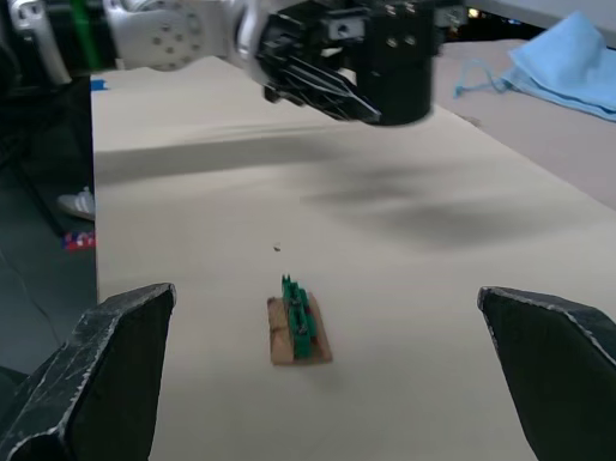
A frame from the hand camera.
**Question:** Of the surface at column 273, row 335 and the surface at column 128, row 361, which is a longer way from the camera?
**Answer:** The surface at column 273, row 335

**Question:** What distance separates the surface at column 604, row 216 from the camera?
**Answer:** About 14.0 in

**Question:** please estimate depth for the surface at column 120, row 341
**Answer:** About 2.8 in

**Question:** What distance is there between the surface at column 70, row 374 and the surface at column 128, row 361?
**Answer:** About 0.5 in

